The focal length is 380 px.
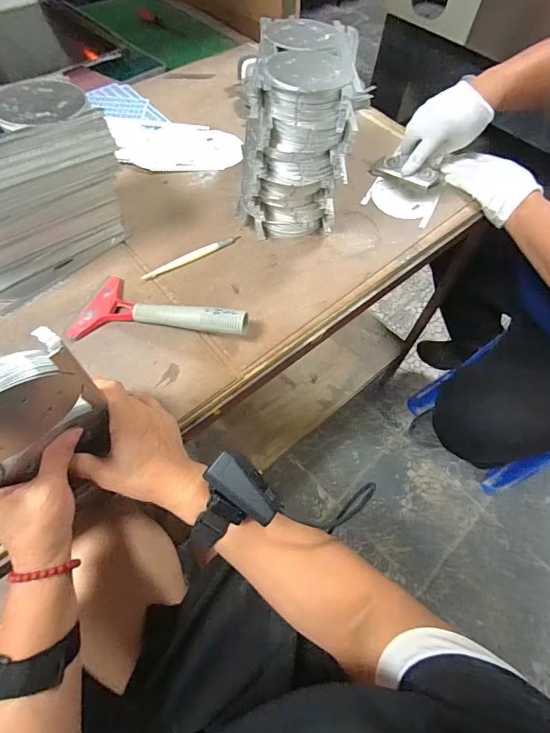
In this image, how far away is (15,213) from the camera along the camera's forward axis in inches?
16.35

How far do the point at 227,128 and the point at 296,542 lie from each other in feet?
2.20

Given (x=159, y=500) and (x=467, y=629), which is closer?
(x=159, y=500)

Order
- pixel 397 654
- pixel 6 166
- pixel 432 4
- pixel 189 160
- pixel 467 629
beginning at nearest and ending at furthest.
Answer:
pixel 397 654
pixel 6 166
pixel 189 160
pixel 467 629
pixel 432 4

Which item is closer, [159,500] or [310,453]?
[159,500]

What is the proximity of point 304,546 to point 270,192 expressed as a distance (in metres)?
0.41

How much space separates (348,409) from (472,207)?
2.464 feet

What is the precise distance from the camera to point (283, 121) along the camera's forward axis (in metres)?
0.41

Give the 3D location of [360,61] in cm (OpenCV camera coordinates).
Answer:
(51.5, -183.9, 222.2)

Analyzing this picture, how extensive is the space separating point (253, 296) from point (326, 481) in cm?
79.4

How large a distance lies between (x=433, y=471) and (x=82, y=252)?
1.09 m

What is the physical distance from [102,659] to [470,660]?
0.34 meters

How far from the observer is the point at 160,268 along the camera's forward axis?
50.6 centimetres

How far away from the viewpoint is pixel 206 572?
0.49m

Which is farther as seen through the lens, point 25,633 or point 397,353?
point 397,353

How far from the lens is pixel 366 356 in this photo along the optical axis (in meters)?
1.06

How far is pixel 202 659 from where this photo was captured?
428 millimetres

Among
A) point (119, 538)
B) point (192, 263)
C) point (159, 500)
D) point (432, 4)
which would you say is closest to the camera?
point (159, 500)

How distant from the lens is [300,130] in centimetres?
41.8

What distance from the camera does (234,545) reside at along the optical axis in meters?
0.35

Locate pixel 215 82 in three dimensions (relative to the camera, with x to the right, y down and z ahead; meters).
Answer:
(-0.116, -0.557, 0.723)

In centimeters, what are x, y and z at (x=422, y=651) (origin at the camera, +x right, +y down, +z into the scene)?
(10.2, 19.6, 27.4)

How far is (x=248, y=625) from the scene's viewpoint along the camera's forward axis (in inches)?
17.68
